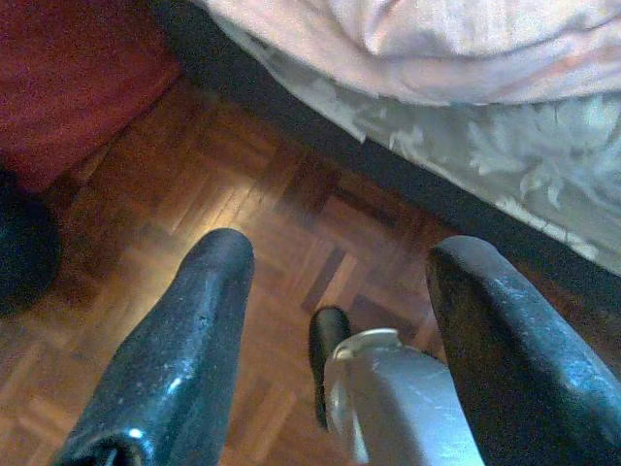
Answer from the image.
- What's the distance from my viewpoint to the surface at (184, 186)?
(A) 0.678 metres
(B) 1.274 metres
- A
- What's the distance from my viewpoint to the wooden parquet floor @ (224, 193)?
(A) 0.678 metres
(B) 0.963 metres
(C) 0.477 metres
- A
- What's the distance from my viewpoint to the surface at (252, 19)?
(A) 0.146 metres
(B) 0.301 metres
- B
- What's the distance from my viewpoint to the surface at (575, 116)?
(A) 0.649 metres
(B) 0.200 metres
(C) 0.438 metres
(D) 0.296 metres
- D
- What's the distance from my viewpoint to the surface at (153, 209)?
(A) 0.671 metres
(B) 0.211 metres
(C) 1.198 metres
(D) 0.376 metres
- A
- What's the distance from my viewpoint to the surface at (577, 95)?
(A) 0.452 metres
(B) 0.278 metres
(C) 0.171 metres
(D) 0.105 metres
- B
